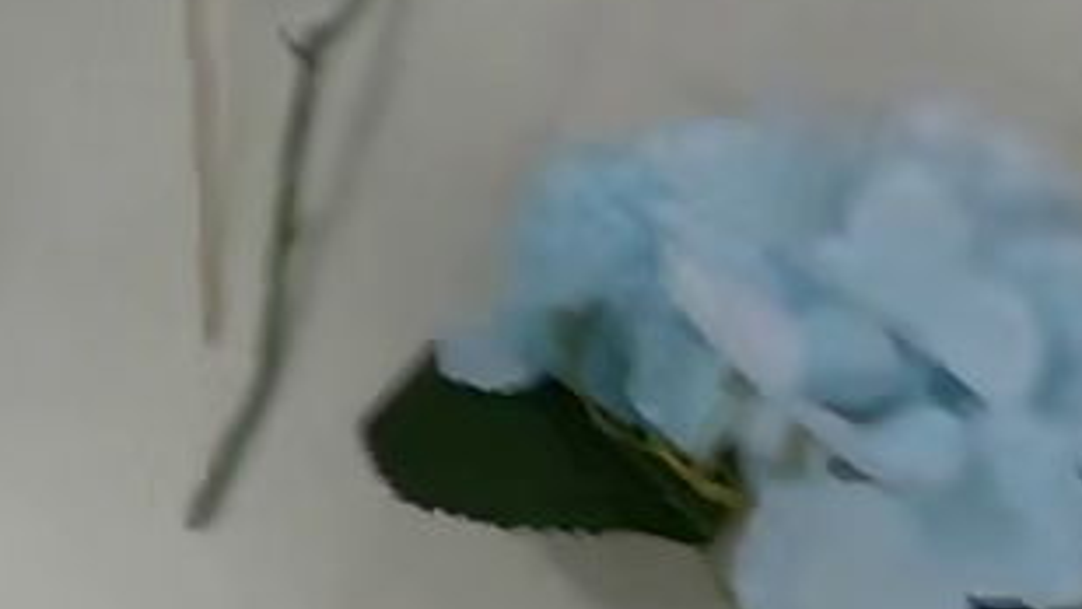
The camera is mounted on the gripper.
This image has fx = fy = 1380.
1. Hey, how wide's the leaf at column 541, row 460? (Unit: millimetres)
32 millimetres
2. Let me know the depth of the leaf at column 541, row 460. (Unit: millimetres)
298 millimetres
